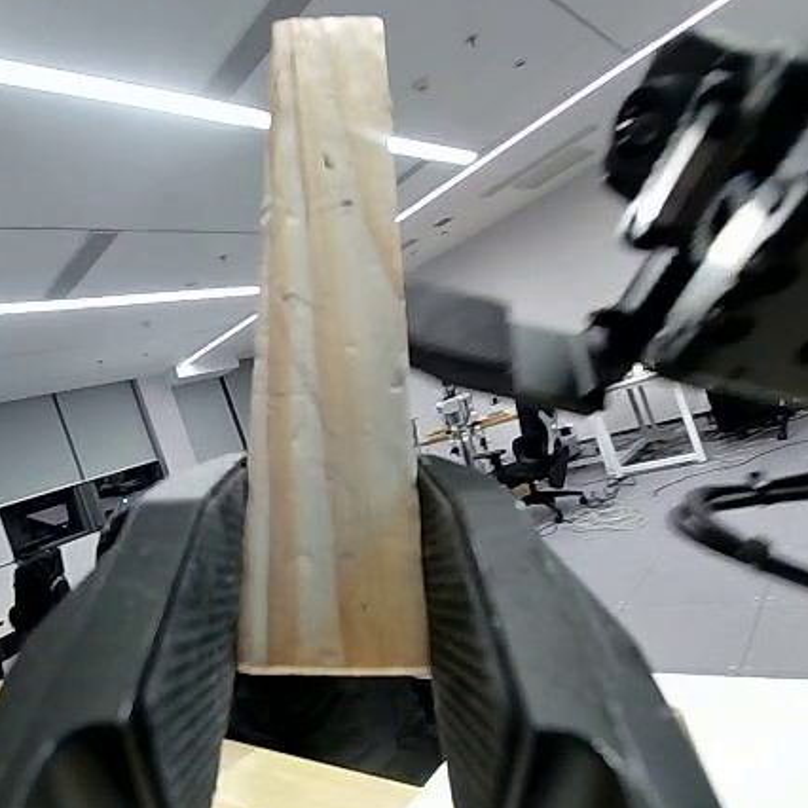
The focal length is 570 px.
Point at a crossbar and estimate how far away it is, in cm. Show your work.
Pixel: (329, 279)
Edge pixels: (257, 348), (408, 348)
Apparent size = 408 − 257 = 151 px
Physical size ≈ 2.6 cm
Depth = focal length × physical size ÷ apparent size = 570 × 2.6 ÷ 151 = 9.8 cm
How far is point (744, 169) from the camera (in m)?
0.137
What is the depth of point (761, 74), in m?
0.140
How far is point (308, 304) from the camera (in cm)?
9.9
